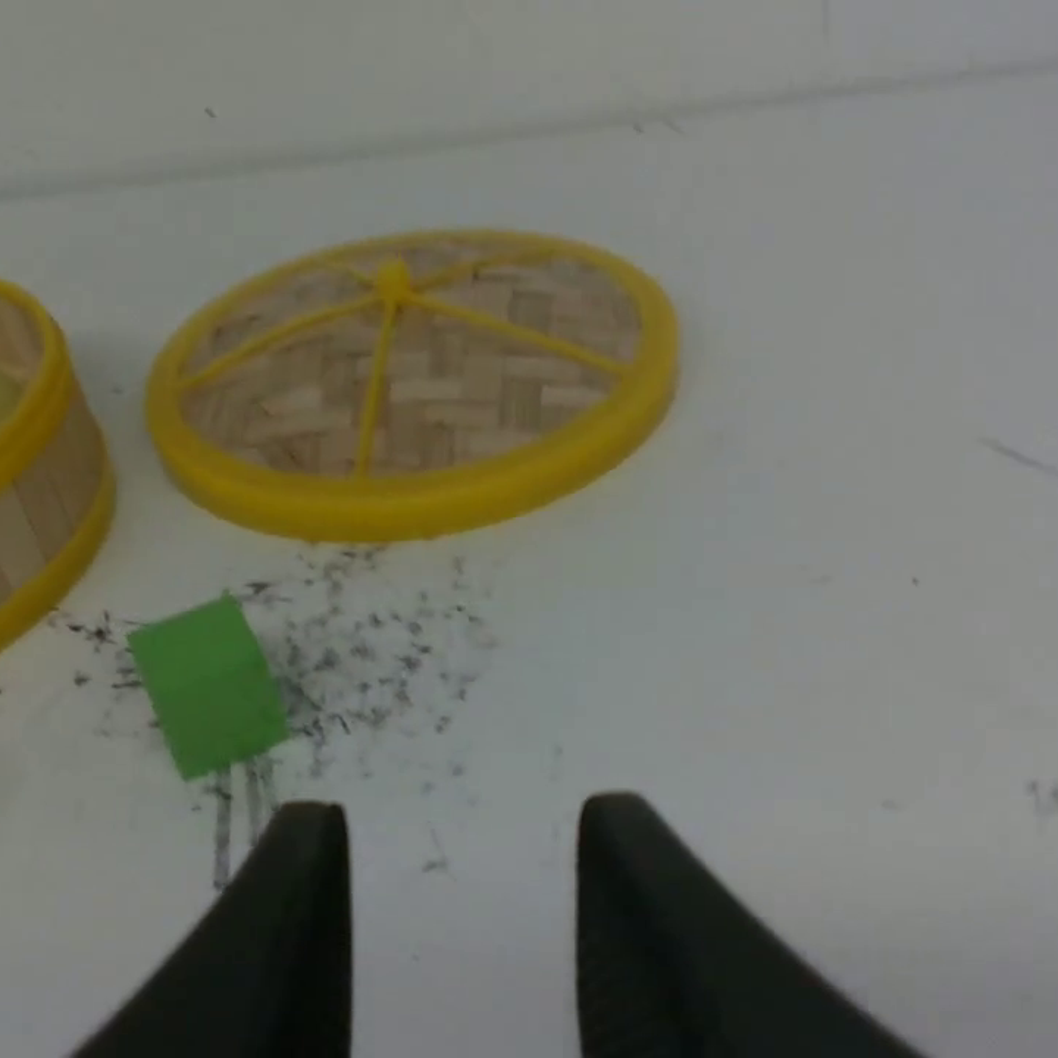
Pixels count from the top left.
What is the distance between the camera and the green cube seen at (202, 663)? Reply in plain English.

From the lens, the green cube seen at (202, 663) is about 389 millimeters away.

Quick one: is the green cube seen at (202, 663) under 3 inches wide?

yes

